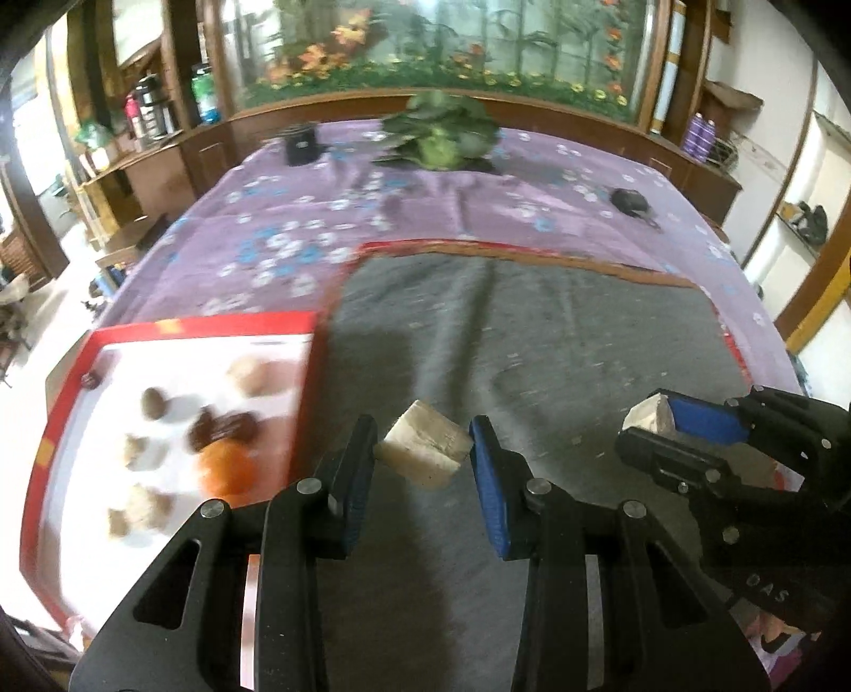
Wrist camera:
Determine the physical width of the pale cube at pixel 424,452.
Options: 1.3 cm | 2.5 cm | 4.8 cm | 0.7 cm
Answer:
2.5 cm
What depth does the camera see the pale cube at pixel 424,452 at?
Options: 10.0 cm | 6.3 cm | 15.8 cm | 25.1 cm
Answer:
10.0 cm
